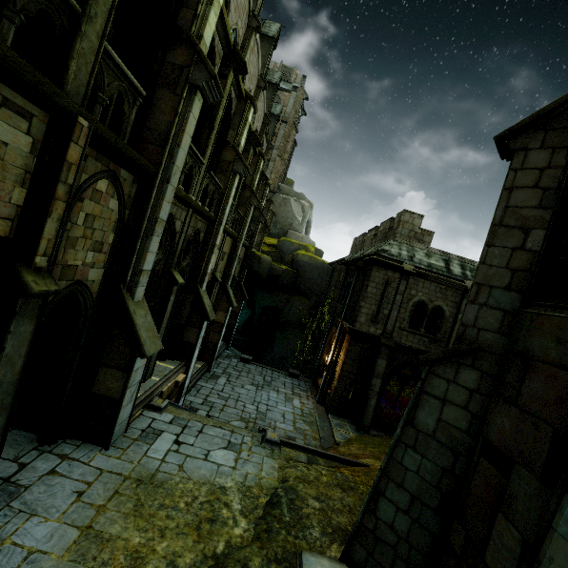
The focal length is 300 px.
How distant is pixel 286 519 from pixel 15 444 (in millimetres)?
6120

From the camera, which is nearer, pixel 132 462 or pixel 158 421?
pixel 132 462

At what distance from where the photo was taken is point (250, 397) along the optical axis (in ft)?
57.9

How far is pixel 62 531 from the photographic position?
5.29m

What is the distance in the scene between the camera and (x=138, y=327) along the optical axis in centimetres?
737

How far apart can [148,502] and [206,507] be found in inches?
46.7

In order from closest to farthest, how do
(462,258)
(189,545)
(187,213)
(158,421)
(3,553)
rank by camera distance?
(3,553) → (189,545) → (158,421) → (187,213) → (462,258)

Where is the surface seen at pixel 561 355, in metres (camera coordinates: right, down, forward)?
(3.59, 0.92, 3.86)

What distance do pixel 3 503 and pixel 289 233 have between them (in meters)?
34.9

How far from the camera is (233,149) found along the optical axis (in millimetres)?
13169

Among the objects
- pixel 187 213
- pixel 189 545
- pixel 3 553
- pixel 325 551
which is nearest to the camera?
pixel 3 553

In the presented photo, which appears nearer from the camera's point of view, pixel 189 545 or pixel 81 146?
pixel 81 146

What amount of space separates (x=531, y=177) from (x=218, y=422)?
33.7 feet

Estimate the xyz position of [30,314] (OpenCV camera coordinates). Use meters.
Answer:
(-3.90, 0.46, 4.82)

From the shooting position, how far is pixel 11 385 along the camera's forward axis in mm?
4899

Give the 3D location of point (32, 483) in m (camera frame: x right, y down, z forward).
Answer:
(-4.80, 3.82, 6.02)

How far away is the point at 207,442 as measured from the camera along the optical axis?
8.86 meters

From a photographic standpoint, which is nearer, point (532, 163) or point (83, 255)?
point (532, 163)

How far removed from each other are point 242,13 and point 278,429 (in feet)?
76.5

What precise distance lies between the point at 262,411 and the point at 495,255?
563 inches

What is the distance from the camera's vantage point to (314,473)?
28.1 feet

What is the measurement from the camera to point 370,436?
54.9 ft

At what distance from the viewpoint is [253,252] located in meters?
25.1
